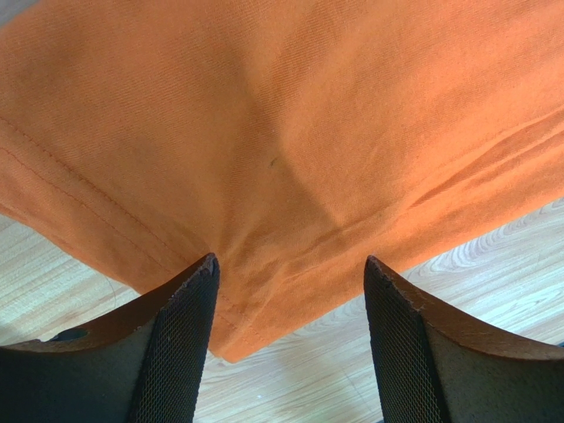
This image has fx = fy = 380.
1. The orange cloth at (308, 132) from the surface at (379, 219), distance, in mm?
52 mm
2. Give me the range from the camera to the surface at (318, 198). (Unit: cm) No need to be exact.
15 cm
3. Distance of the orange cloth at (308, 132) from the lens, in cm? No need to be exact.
13 cm
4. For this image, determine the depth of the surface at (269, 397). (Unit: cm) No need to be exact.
25 cm
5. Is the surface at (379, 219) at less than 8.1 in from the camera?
yes
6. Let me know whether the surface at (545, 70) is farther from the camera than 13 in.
no
